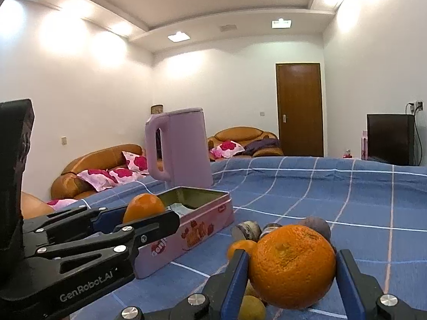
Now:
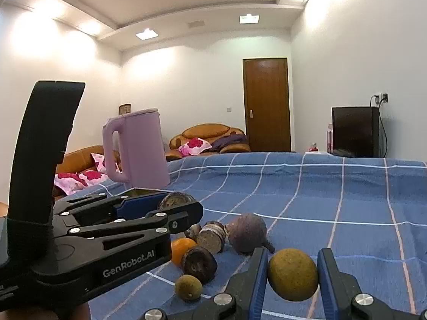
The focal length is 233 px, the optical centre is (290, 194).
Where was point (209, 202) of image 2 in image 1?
[259, 204]
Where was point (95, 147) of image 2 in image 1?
[126, 146]
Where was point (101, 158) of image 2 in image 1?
[133, 156]
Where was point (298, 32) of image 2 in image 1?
[330, 37]
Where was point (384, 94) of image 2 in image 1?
[419, 102]
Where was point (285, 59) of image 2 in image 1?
[318, 65]
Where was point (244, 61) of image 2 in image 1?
[277, 66]
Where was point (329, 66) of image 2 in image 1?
[363, 72]
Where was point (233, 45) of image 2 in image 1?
[266, 49]
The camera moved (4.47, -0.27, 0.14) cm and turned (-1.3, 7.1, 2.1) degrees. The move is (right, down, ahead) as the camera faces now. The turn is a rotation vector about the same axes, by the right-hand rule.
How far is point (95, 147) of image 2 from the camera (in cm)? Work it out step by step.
Match in image 1: (126, 146)
Lens distortion: too large to triangulate
Depth by eye ≈ 249.1 cm
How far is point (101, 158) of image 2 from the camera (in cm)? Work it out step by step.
Match in image 1: (133, 156)
Lens distortion: too large to triangulate
Depth by eye ≈ 241.6 cm
